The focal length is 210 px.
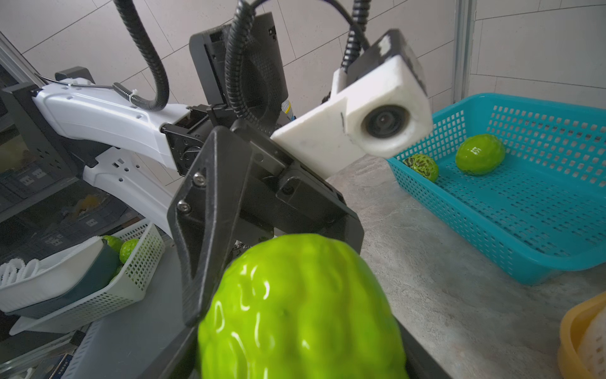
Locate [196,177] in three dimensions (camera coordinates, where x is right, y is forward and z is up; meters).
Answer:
(-0.054, 0.118, 0.012)

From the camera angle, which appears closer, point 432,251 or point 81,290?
point 432,251

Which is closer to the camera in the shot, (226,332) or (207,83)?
(226,332)

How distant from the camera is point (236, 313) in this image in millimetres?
67

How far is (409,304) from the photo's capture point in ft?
1.090

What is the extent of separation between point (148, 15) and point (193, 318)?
0.677 m

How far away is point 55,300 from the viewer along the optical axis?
50.1 cm

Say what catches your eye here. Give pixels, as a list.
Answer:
- custard apple (302, 311)

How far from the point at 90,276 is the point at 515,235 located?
2.960ft

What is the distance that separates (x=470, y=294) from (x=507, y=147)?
0.316 metres

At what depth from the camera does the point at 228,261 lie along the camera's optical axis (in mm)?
96

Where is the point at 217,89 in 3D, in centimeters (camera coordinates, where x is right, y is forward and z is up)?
(-6.5, 18.2, 8.9)

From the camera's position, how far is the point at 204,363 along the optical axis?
6.9 cm

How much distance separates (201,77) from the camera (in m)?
0.188

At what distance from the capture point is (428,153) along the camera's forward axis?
50.2 centimetres

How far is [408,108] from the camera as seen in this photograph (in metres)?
0.087

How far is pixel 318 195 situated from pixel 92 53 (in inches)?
27.89

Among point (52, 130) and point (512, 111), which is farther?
point (512, 111)
